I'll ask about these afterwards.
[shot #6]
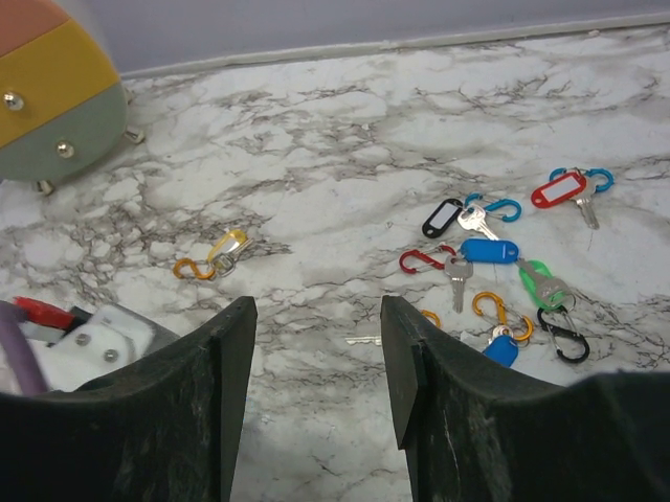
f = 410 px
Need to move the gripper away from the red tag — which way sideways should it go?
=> left
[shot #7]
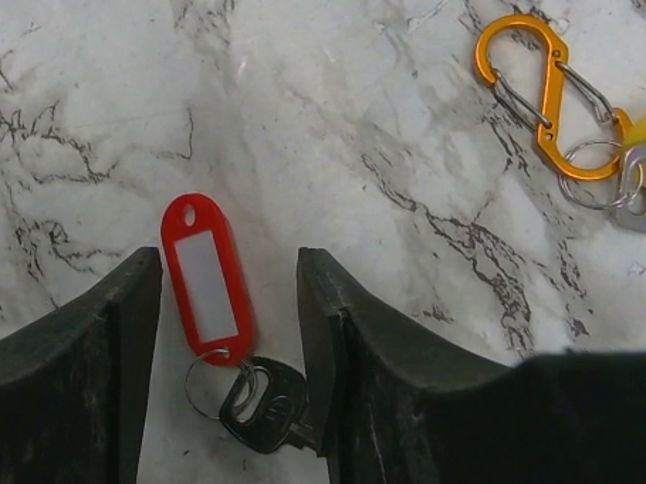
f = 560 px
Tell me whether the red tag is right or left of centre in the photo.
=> left
